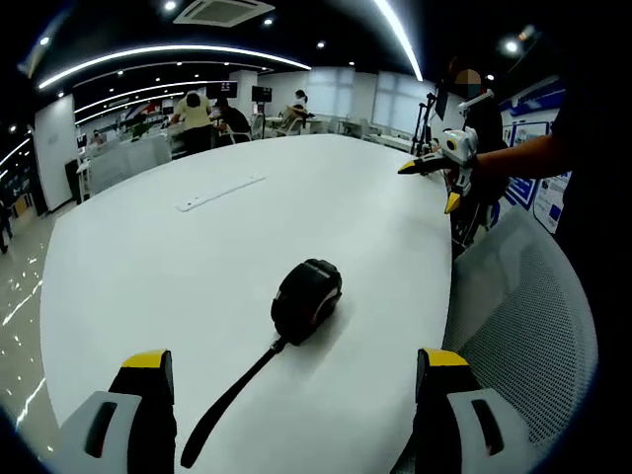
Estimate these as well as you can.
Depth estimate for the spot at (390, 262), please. 14.1 in
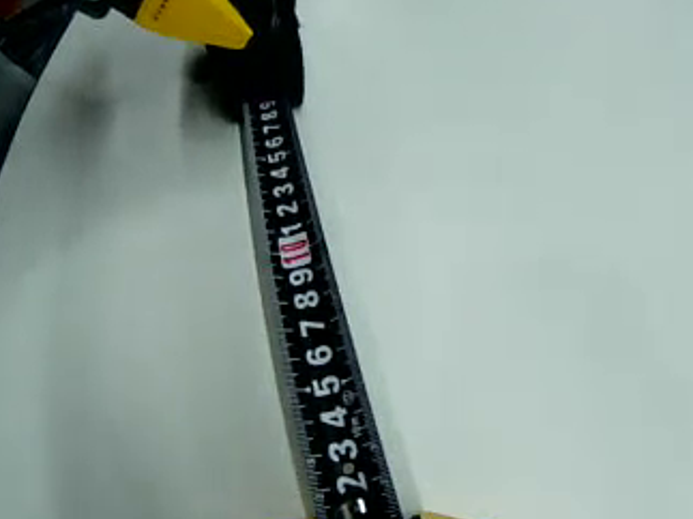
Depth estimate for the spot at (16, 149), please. 9.6 in
